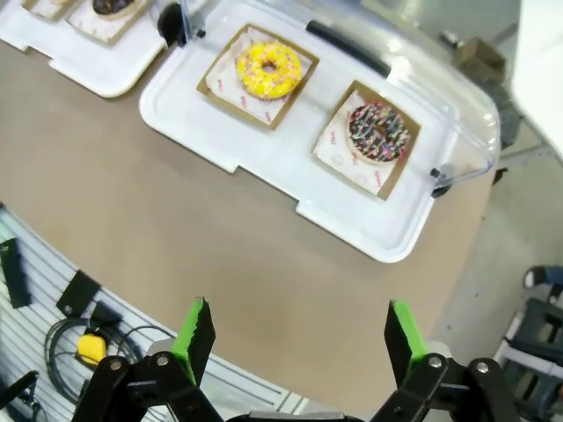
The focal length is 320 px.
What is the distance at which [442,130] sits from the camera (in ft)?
1.56

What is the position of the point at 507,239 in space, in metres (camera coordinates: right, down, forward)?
(1.393, 0.132, 1.631)

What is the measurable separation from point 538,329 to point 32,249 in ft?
8.13

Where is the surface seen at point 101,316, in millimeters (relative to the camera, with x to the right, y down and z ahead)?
(-350, 189, 529)

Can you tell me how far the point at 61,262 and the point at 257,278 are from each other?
0.43m

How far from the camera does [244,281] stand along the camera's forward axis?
44.0 centimetres

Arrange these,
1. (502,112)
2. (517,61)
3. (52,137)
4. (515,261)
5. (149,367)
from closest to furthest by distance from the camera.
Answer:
(149,367)
(52,137)
(517,61)
(502,112)
(515,261)

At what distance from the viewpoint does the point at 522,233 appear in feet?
5.42

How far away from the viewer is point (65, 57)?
0.41m

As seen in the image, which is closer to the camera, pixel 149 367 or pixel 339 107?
pixel 149 367

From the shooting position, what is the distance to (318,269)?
45.3 centimetres

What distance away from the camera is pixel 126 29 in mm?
418

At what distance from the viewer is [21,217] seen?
0.40 metres

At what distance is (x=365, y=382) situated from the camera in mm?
452

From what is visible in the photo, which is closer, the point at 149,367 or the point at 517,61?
the point at 149,367

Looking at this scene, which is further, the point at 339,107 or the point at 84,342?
the point at 84,342

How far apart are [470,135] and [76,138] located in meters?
0.55

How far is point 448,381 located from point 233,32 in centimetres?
52.8

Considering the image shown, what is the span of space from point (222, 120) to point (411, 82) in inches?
10.64

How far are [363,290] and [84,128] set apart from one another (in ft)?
1.65

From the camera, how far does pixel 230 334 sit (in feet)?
1.42

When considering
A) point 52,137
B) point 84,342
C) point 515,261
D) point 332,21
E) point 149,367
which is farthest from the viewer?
point 515,261

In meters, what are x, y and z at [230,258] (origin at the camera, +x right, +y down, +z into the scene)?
(-0.072, 0.057, 0.440)
